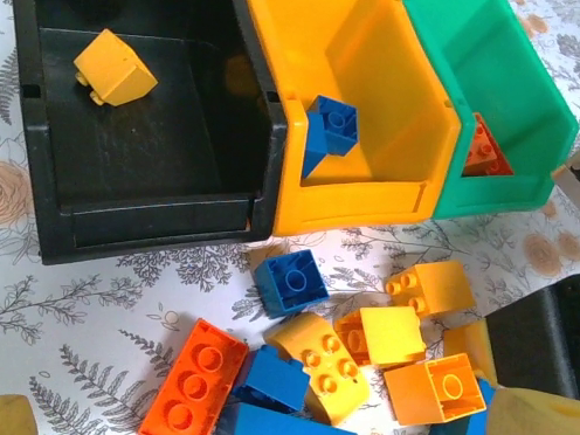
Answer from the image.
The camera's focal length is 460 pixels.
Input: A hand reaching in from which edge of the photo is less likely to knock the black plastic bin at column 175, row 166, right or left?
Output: Right.
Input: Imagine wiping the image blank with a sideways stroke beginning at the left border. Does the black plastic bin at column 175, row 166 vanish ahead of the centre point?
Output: Yes.
